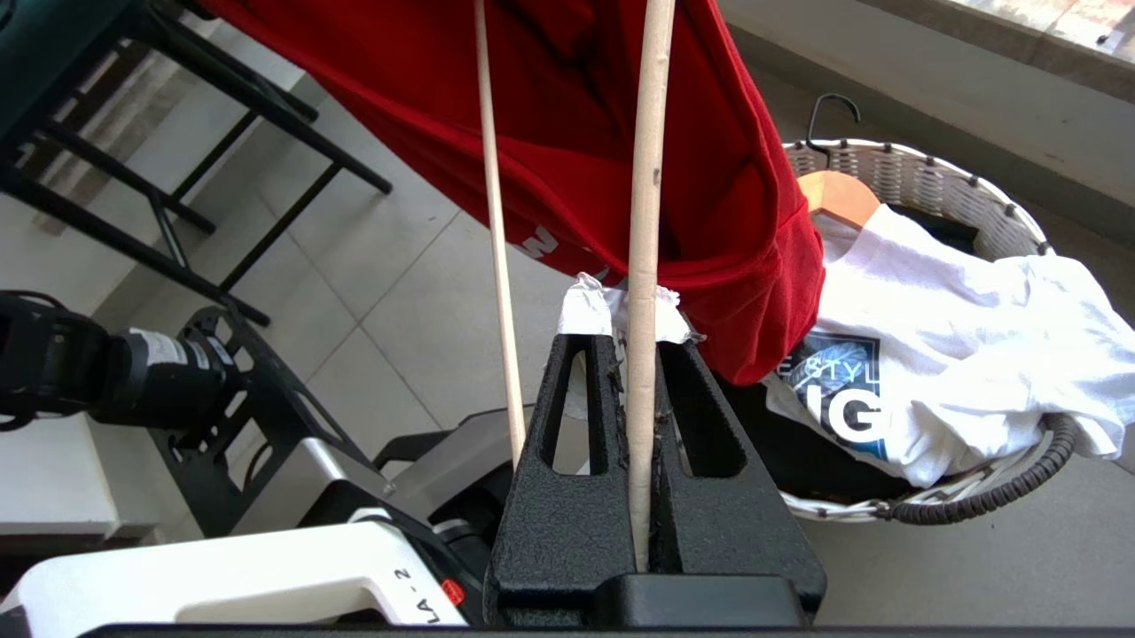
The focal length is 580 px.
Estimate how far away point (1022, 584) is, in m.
0.67
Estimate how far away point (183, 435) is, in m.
0.55
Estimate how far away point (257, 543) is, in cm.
34.9
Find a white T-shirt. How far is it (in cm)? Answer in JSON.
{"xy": [930, 355], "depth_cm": 45.9}
